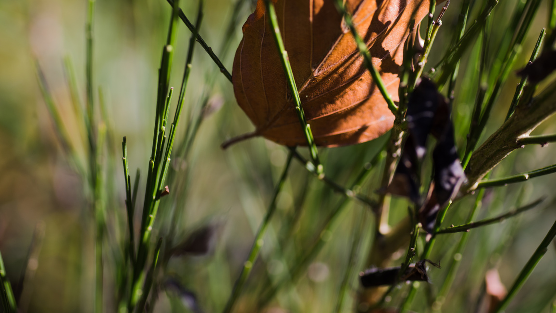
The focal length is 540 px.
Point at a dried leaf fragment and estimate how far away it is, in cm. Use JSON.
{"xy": [320, 31], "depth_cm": 13.1}
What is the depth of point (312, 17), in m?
0.129
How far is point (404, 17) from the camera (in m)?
0.130
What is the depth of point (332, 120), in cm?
14.4
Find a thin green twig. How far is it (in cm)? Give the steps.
Position in the image: (491, 219)
Edges: (437, 233), (545, 198)
Span in pixels = sqrt((545 - 437)^2 + (233 - 198)^2) = 114 px
Real span: about 2.8 cm
Depth = focal length * real span / span in pixels = 540 * 2.8 / 114 = 13.3 cm
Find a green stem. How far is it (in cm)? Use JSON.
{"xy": [464, 8], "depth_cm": 13.0}
